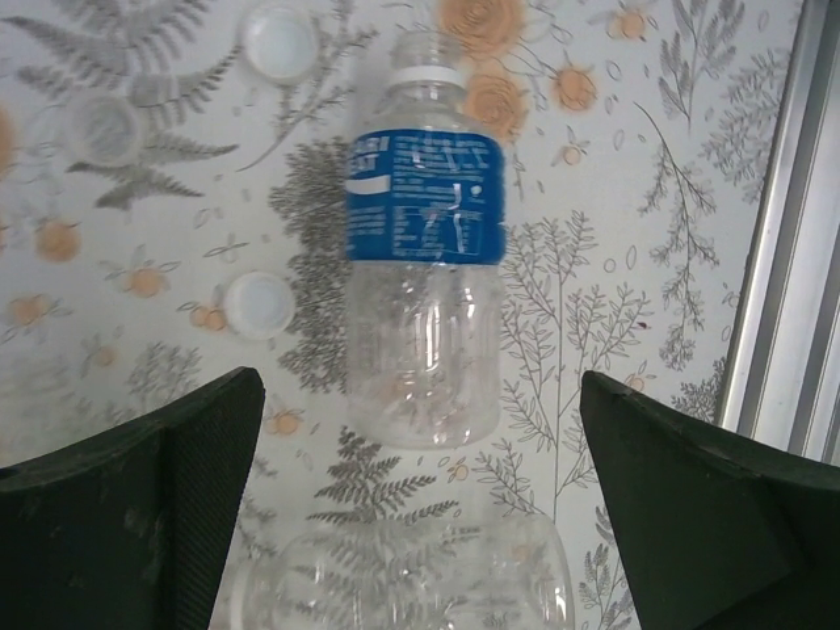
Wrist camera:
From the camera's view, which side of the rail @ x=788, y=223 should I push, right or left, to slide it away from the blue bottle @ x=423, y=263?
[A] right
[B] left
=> [B]
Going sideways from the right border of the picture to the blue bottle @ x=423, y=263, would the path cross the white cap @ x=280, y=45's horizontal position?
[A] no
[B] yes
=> [A]
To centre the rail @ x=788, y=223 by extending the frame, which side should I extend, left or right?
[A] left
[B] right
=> [B]
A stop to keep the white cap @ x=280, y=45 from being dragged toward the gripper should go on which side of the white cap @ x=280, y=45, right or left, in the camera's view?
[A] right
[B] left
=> [A]
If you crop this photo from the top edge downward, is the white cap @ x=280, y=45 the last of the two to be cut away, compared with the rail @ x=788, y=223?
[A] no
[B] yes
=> [A]
